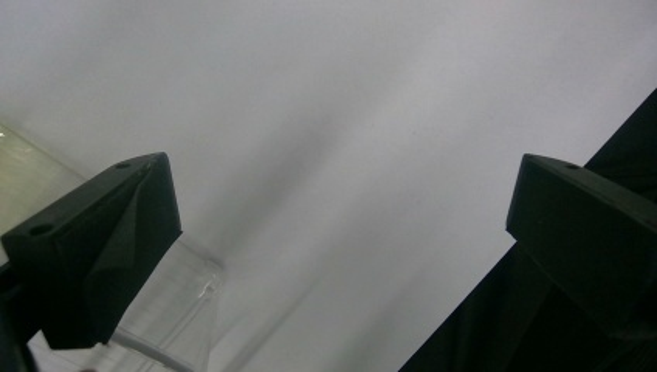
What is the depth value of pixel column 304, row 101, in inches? 6.4 inches
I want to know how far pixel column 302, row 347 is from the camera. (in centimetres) 19.3 centimetres
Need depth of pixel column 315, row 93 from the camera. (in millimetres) 163 millimetres
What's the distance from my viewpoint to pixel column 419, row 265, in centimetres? 19.8 centimetres
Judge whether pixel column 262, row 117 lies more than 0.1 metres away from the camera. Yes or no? yes
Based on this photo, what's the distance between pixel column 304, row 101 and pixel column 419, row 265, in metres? 0.115 metres
